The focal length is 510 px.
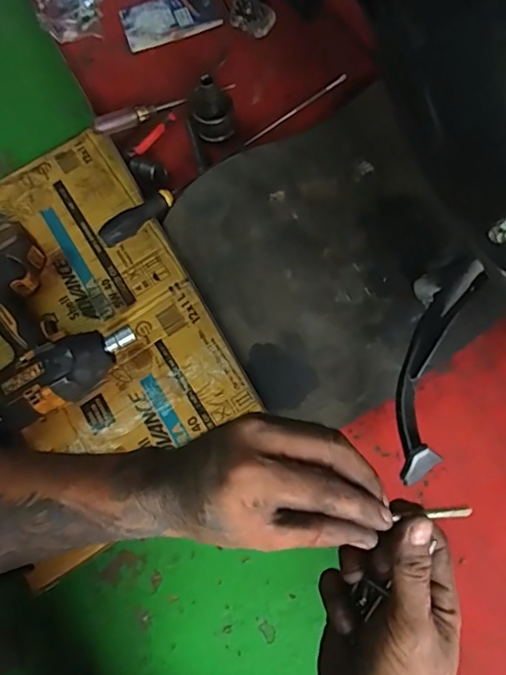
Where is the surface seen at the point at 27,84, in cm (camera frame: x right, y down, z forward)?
(-47.6, -53.4, 107.6)

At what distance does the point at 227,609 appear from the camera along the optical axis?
589 millimetres

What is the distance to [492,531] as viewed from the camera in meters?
0.461

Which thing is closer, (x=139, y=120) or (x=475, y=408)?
(x=475, y=408)

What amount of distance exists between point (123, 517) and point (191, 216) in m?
0.360

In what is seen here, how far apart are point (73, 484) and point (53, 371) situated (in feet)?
1.130

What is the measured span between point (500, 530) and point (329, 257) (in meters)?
0.316

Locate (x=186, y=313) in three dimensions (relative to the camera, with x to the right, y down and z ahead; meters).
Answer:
(-0.095, -0.035, 0.726)

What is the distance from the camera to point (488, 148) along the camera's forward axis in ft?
0.756

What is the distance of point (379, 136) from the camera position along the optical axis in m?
0.632

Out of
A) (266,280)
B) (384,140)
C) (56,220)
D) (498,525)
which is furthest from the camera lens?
(56,220)

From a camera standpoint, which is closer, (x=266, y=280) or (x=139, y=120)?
(x=266, y=280)

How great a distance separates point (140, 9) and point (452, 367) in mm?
701

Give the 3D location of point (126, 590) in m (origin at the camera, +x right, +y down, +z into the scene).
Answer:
(-0.151, 0.303, 0.608)

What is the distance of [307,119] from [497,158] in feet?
1.590

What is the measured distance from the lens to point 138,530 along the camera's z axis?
0.319 meters

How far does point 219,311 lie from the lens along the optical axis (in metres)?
0.571

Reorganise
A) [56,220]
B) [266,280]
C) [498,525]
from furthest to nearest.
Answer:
[56,220]
[266,280]
[498,525]

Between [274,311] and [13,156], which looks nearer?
[274,311]

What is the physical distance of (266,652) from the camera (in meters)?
0.568

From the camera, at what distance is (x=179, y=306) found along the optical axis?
0.730 metres

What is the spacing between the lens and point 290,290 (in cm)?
53.9

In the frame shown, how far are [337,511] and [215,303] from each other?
340 millimetres
